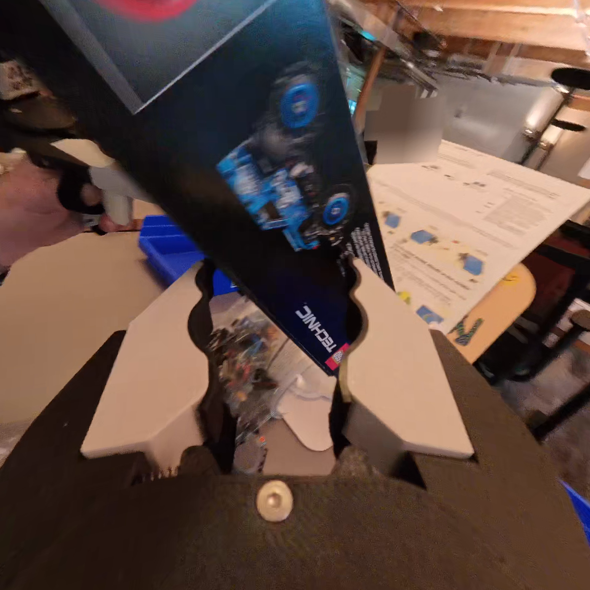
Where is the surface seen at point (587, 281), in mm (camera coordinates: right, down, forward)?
(887, -44, 988)

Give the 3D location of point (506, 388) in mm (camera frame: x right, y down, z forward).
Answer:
(1374, 607, 2107)

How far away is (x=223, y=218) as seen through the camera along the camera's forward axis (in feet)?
0.347

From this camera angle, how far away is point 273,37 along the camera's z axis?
8.4 centimetres

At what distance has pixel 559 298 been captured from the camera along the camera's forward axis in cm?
106.9

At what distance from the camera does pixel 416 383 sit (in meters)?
0.077

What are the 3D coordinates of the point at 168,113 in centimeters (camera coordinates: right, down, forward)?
(-3.5, -5.0, 8.2)

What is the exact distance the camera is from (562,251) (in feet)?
3.226

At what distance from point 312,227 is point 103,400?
95 millimetres

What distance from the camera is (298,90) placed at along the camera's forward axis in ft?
0.314

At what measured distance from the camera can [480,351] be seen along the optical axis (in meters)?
0.372

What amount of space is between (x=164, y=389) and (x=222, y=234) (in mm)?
59

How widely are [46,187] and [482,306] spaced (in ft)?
1.545

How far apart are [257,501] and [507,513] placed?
0.042 metres

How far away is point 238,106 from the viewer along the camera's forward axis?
8.9cm

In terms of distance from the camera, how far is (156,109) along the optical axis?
80 millimetres

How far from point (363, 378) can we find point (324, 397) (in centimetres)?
48.7

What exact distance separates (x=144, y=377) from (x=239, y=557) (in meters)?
0.045
